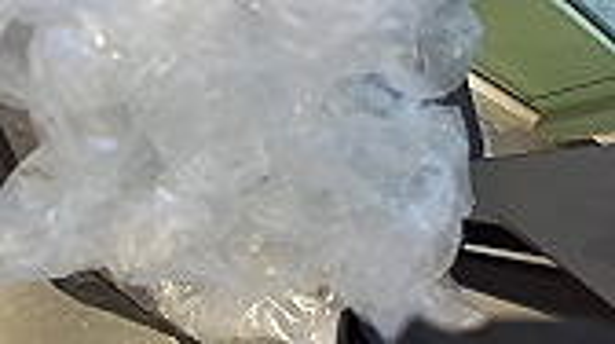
**Depth of the spot at pixel <572, 250> from the viewer, in mm? Leave out the unit.**
124

**Estimate the distance from the camera to the spot at pixel <572, 217>. Measure in mm. Leave out the unit.**
124

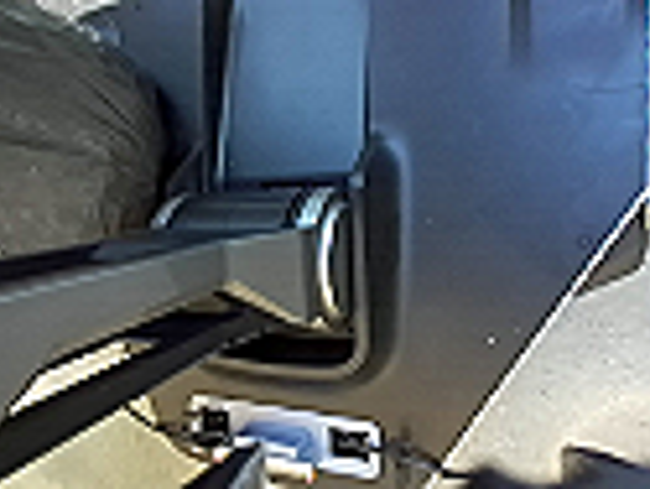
**Depth of the spot at pixel <49, 236> from the viewer, in mm? Leave out the unit.**
328

**Estimate the distance from the camera to the spot at pixel <7, 330>. Measure in mm. Leave out the unit.**
166

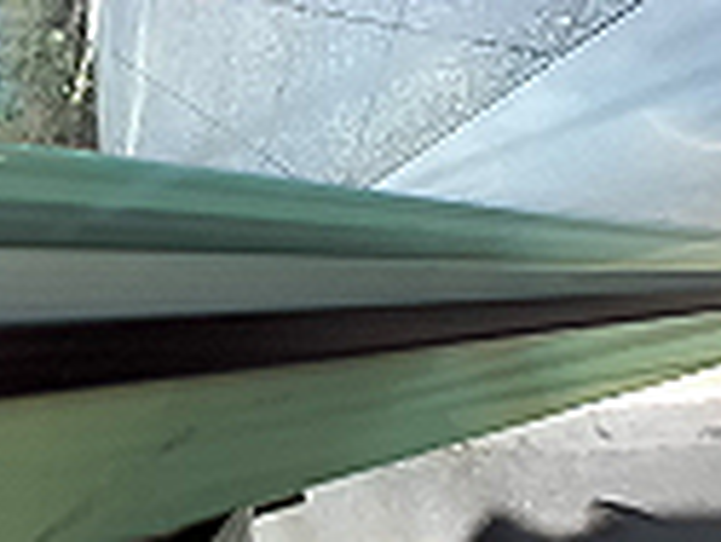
**Depth of the spot at pixel <77, 291> from the viewer, in mm? Leave out the unit.**
134

**Estimate the distance from the camera to the spot at pixel <89, 233>. Measure in mm. Leave out the unit.**
153

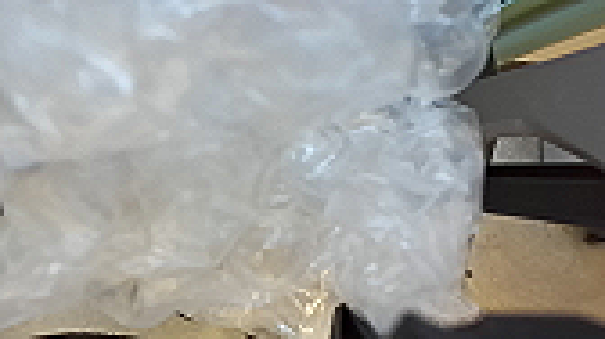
**Depth of the spot at pixel <595, 99> from the viewer, in mm? Leave out the unit.**
174

**Estimate the distance from the camera to the spot at pixel <570, 102>. Measure in mm. Leave out the unit.**
184

